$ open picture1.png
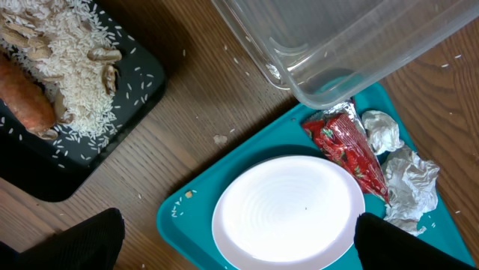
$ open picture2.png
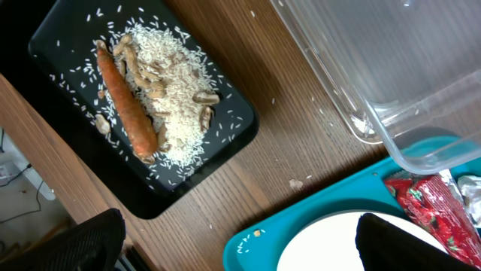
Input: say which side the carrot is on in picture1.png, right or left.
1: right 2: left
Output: 2
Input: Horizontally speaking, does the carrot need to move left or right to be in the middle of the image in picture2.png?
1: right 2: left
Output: 1
